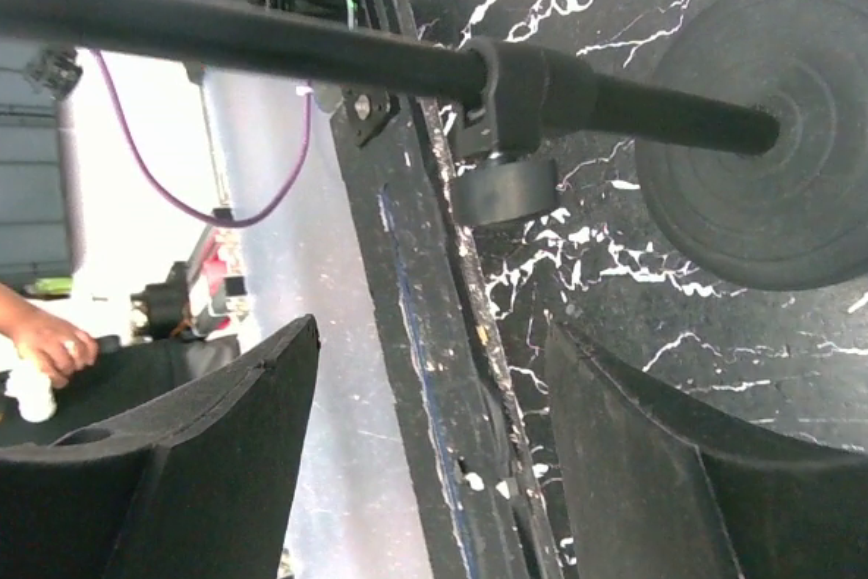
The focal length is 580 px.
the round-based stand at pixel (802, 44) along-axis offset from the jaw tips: 0.110 meters
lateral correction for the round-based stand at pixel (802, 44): right
